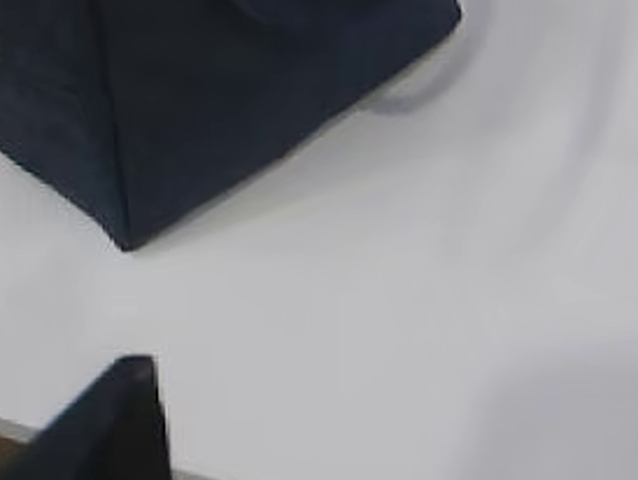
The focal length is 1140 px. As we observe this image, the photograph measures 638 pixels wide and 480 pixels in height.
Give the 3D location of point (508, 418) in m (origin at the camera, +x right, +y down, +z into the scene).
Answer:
(0.079, 0.074, 0.473)

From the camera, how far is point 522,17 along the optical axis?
64.2cm

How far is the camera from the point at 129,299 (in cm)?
52.4

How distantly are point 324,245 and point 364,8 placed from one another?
0.112m

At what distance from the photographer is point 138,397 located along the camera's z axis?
108mm

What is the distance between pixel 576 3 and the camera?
2.131 feet

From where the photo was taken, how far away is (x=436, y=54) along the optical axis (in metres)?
0.624

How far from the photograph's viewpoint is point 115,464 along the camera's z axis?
100 mm

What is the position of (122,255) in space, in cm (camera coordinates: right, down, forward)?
(-9.1, 0.7, 54.2)

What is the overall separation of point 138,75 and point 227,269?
0.356 feet

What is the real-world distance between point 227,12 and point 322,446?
0.596 ft

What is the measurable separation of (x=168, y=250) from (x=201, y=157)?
5.1 centimetres

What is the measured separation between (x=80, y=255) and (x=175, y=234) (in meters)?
0.044

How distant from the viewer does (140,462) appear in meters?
0.108

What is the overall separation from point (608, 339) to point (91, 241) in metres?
0.243

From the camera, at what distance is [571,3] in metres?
0.650

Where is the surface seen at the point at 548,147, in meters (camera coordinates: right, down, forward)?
(0.117, -0.047, 0.574)

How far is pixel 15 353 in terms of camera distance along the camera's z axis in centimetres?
50.9
